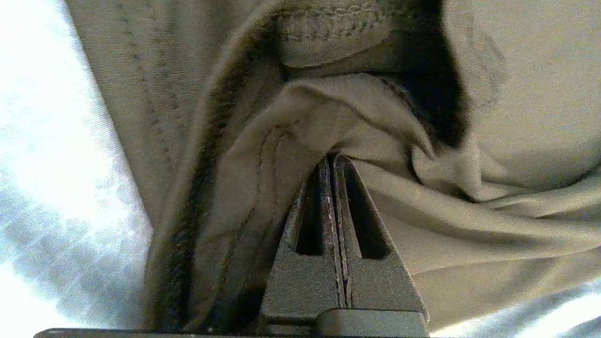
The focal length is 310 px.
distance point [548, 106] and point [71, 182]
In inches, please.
8.4 inches.

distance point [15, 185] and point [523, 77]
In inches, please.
8.1 inches.

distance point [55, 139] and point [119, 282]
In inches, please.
1.9 inches.

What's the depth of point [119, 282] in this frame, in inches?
4.0 inches.

